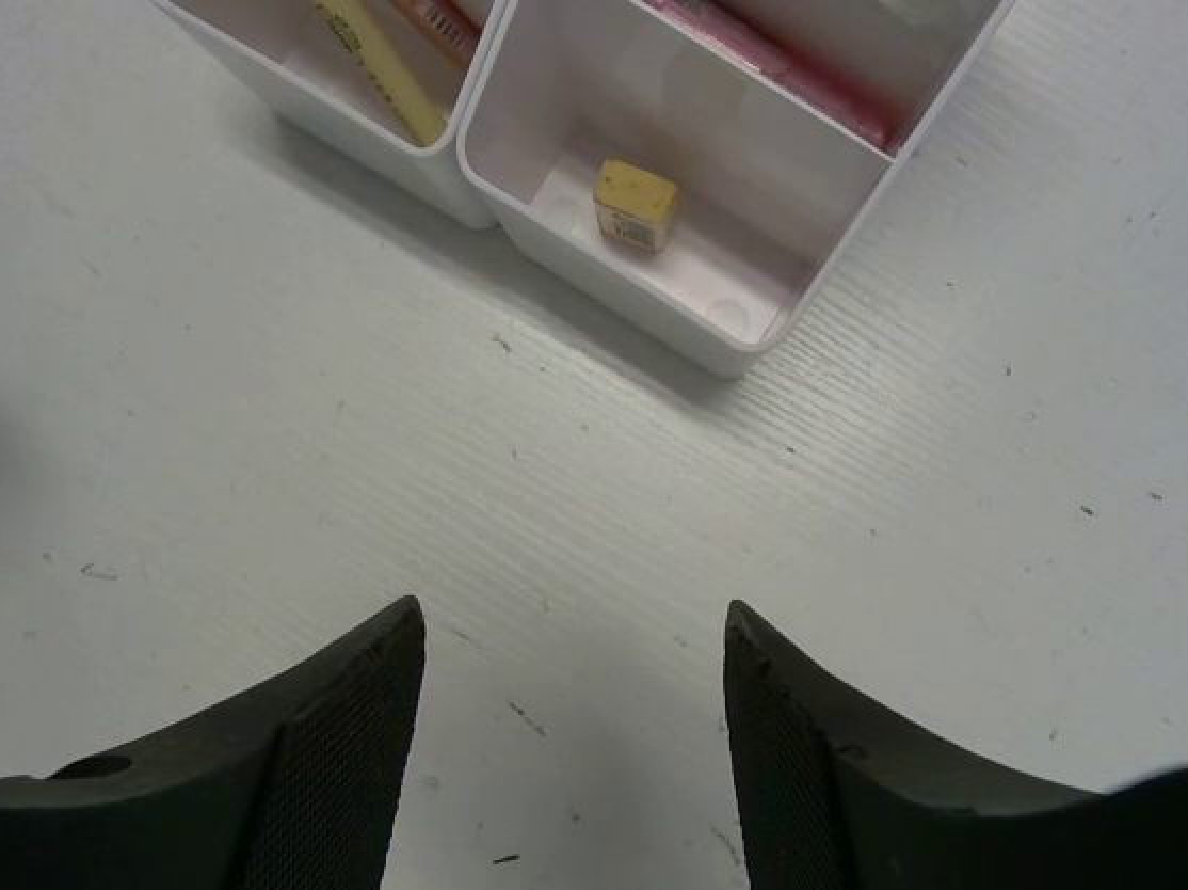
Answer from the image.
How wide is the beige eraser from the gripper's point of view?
0.9 in
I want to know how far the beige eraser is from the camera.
9.3 in
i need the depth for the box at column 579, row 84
9.2 in
